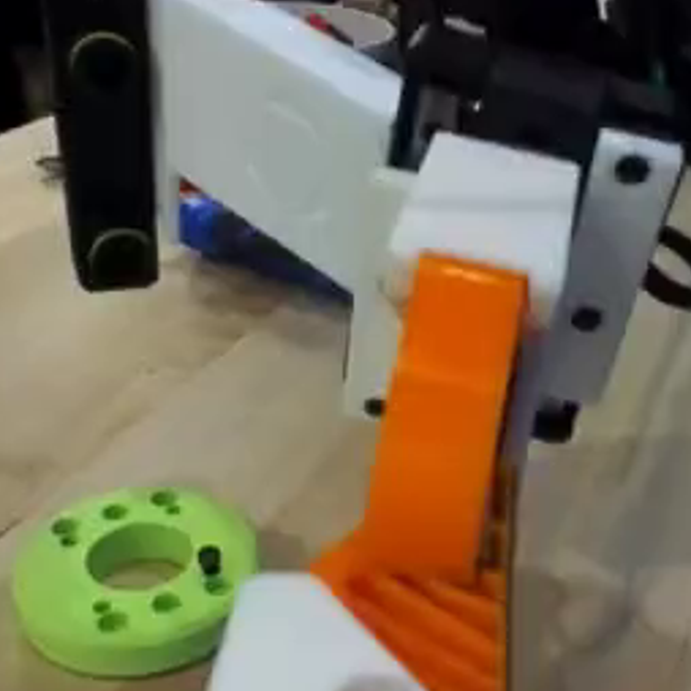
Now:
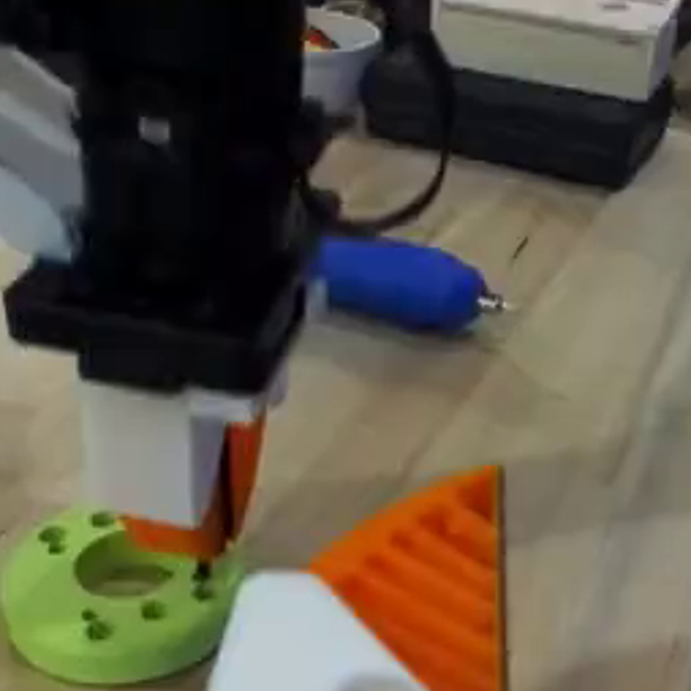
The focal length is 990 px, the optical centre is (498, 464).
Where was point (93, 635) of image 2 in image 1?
[105, 626]
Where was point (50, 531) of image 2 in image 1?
[62, 523]
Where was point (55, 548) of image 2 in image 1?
[67, 540]
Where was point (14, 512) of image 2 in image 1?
[27, 505]
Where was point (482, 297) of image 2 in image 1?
hidden
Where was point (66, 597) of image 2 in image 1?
[78, 588]
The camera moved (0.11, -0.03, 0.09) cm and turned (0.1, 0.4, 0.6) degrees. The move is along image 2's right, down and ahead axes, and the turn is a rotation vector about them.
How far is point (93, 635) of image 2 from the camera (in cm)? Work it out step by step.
Match in image 1: (105, 626)
Lens distortion: small
With the camera's turn undone = (105, 626) rotated by (-0.1, -0.4, -0.6) degrees = (99, 632)
Shift in x = 99 - 93 = 6 px, too small to triangulate
Depth by eye ≈ 34.9 cm
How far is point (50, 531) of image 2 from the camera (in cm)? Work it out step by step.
Match in image 1: (62, 523)
Lens distortion: small
With the camera's turn undone = (62, 523) rotated by (-0.1, -0.4, -0.6) degrees = (54, 530)
Shift in x = 54 - 50 = 4 px, too small to triangulate
Depth by eye ≈ 38.5 cm
